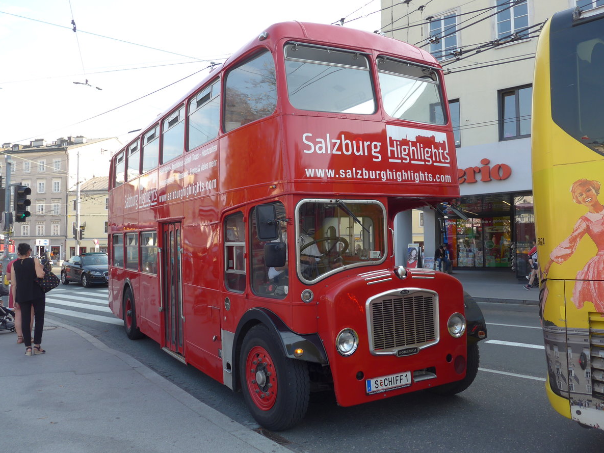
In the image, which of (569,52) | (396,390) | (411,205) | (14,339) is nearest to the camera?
(569,52)

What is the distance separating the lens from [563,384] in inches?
133

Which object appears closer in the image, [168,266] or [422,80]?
[422,80]

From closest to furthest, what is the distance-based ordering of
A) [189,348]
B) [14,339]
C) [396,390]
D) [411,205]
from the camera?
[396,390]
[411,205]
[189,348]
[14,339]

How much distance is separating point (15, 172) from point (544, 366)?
233 feet

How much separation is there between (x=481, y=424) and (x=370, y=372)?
120 cm

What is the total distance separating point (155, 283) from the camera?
8.05m

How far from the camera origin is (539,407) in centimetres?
498

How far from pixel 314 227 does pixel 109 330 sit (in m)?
7.86

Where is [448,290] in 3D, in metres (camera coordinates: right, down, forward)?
(1.41, 0.62, 4.88)

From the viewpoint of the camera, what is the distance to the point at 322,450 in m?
4.17

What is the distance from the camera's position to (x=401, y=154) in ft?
16.6

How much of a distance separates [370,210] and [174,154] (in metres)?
3.65

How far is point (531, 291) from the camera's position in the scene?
15946 millimetres

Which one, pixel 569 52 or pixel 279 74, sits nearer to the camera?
pixel 569 52

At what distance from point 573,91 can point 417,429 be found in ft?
10.1

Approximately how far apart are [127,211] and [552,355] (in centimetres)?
836

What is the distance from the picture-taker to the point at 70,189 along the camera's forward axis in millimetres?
61208

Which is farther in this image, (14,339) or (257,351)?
(14,339)

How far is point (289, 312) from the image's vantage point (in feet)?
14.6

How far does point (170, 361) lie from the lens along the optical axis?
772cm

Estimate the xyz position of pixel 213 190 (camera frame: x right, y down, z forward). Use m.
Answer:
(-1.02, -0.41, 5.86)

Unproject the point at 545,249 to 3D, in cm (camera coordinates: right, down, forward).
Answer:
(171, 16, 354)
